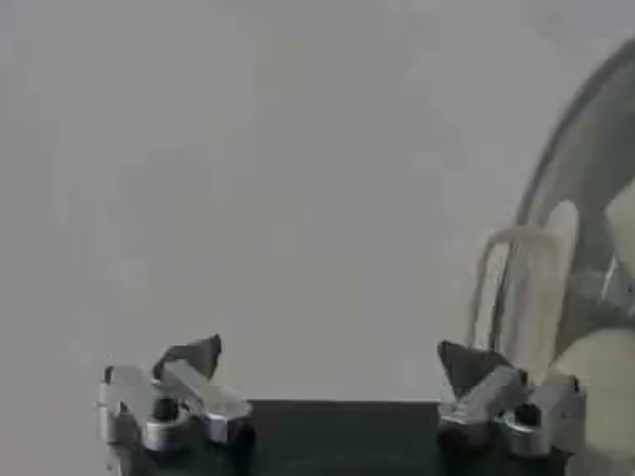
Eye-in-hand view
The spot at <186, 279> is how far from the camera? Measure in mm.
612 mm
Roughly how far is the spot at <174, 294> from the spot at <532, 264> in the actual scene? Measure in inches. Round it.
15 in
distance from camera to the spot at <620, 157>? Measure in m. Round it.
0.35 m
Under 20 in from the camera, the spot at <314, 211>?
Nope
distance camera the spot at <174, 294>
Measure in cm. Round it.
61 cm
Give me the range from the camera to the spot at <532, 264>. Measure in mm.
404 mm
